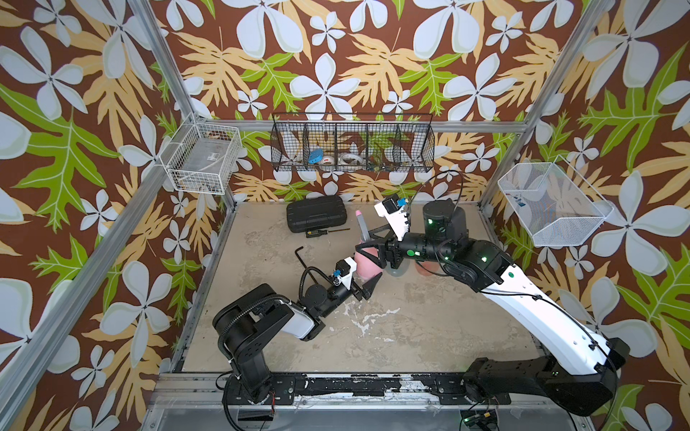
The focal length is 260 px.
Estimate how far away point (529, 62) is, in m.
0.809
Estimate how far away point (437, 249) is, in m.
0.509
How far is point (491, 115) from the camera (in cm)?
94.2
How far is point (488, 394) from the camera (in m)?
0.635
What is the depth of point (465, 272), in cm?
44.8
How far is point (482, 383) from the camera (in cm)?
63.2
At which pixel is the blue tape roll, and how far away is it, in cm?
(316, 156), 96.6 cm
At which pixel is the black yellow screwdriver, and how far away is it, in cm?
(311, 233), 109.5 cm
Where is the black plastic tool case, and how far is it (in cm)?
(323, 211), 112.9 cm
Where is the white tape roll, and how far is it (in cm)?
(349, 160), 100.5 cm
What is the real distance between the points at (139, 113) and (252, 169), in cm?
45.2
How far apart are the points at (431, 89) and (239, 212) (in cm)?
92.3
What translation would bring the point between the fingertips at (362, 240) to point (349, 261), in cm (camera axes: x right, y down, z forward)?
-2.9, 5.6, 6.7
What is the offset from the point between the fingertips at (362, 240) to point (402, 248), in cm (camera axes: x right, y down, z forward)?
7.9, 1.3, -7.7
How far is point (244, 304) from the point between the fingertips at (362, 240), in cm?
28.7
